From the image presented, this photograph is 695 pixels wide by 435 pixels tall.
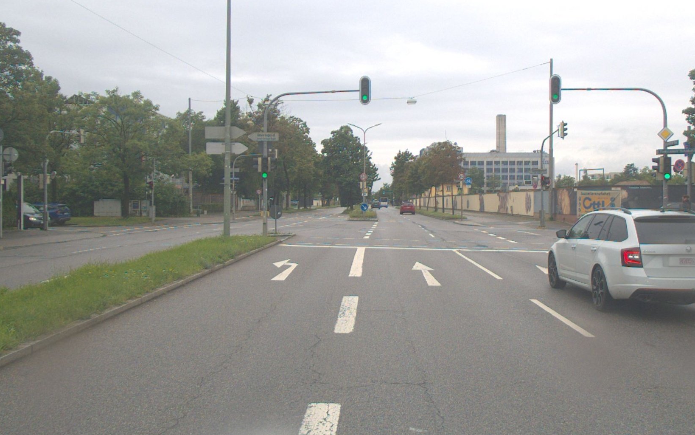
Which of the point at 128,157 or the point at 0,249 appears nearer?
the point at 0,249

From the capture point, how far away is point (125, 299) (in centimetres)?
958

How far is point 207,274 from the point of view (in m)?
13.7

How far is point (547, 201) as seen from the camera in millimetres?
52362

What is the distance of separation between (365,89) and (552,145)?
1062 inches

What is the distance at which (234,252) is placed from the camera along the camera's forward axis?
17045 mm

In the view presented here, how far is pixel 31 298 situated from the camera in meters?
8.99

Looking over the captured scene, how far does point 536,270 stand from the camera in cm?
1590

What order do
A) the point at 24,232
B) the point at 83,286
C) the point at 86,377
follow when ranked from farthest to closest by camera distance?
the point at 24,232 → the point at 83,286 → the point at 86,377

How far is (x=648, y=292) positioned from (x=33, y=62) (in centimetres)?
3385

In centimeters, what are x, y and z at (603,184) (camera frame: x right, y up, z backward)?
(1600, 197, -4236)

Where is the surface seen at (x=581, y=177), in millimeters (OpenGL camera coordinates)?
(15324, 2494, -44465)

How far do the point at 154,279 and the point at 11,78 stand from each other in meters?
30.0

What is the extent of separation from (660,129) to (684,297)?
19.8 m

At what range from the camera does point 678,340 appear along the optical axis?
789cm

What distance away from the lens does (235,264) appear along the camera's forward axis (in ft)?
53.8

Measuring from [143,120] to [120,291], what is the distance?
48887mm

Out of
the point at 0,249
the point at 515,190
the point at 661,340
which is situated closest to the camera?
the point at 661,340

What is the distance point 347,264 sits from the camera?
16.9m

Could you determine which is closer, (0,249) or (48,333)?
(48,333)

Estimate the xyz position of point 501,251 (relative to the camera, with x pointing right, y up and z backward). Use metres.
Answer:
(4.89, -1.03, -21.61)

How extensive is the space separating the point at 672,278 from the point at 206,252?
1041 centimetres

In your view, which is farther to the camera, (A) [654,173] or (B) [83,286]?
(A) [654,173]
